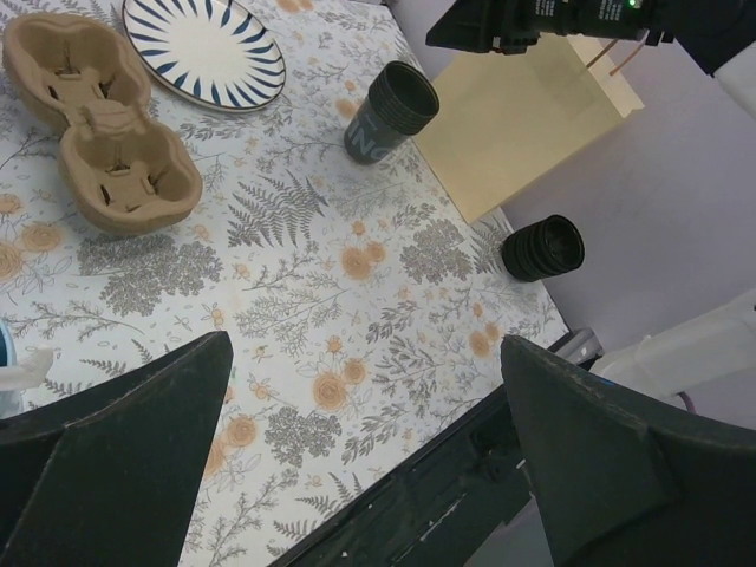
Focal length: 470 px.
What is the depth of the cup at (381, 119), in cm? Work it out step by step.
Physical size ≈ 14.5 cm
Opposite edges: (348, 153), (424, 77)
Size in the image = sqrt((424 - 348)^2 + (153 - 77)^2) = 107 px
Depth = focal length * physical size / size in the image = 470 * 14.5 / 107 = 63.7 cm
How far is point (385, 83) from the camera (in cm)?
58.6
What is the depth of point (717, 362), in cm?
43.1
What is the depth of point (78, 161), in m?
0.386
